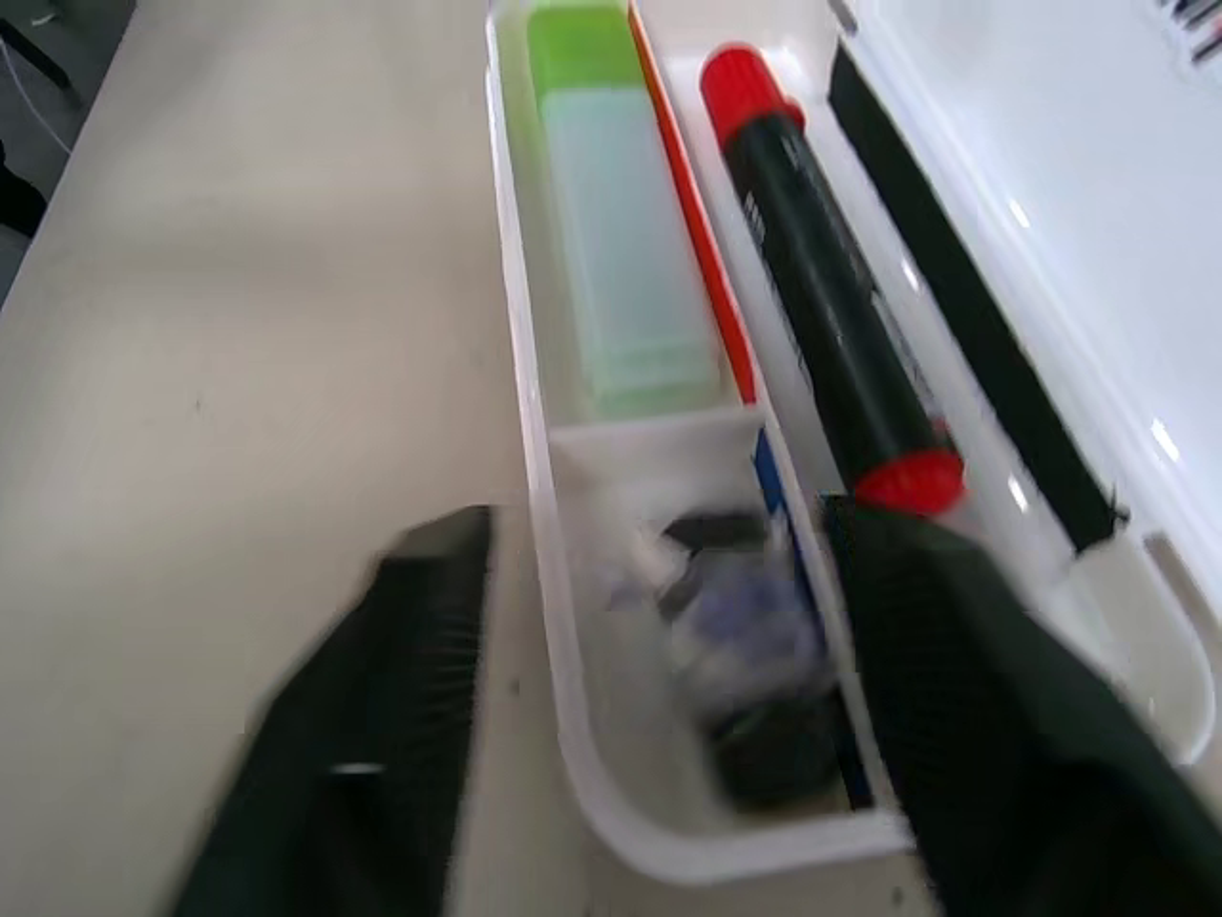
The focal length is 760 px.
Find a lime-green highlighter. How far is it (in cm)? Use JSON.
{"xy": [646, 335], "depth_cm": 14.4}
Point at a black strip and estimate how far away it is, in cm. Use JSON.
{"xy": [1024, 409], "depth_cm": 14.0}
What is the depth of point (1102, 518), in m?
0.127
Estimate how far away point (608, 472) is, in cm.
13.8
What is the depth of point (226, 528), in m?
0.139
